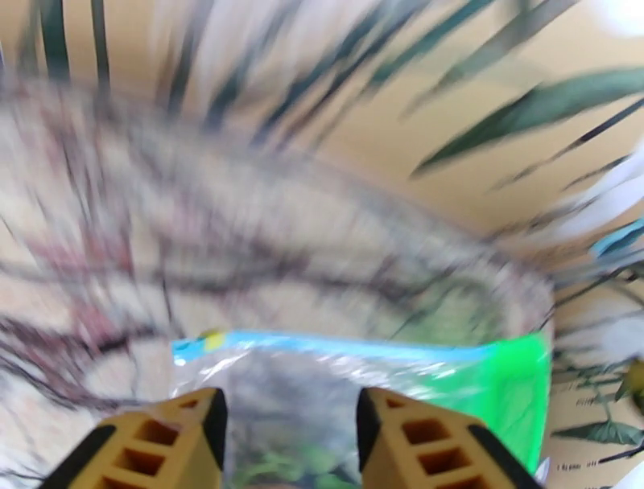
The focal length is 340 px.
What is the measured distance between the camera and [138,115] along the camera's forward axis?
28.1cm

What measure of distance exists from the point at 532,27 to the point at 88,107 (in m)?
0.393

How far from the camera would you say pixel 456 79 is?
232 mm

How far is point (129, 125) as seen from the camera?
27.5 centimetres

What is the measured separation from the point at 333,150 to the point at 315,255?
0.114m

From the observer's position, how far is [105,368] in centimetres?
21.5

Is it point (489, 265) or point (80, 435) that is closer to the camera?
point (80, 435)

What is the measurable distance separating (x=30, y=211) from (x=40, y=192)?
19 mm

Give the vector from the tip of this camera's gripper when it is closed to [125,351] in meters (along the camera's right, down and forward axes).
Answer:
(-0.137, 0.039, 0.137)

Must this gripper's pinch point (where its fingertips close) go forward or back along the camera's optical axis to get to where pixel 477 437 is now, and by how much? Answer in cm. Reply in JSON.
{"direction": "back", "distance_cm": 3.5}

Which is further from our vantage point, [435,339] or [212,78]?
[435,339]

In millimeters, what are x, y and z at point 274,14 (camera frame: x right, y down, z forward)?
(-18, -168, 209)

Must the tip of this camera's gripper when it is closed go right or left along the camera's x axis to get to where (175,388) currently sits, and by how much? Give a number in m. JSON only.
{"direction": "left", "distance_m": 0.100}

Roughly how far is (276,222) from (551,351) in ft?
2.133

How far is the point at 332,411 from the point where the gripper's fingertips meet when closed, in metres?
0.224

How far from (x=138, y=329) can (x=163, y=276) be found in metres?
0.049

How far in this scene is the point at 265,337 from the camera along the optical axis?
0.279 m

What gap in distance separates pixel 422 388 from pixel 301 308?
173 mm

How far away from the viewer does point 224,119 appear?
31.9 cm

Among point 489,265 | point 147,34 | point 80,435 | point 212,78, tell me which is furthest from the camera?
point 489,265

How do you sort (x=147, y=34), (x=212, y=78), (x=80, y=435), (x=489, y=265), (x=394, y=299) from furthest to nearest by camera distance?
1. (x=489, y=265)
2. (x=394, y=299)
3. (x=212, y=78)
4. (x=147, y=34)
5. (x=80, y=435)

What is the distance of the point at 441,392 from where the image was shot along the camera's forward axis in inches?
13.37

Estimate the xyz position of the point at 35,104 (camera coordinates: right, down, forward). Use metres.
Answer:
(-0.263, -0.134, 0.231)

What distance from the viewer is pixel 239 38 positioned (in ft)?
0.768

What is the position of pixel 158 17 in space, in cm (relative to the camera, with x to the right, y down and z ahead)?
(-11.6, -18.2, 21.1)

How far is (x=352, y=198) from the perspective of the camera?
1.180 ft

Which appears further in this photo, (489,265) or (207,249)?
(489,265)
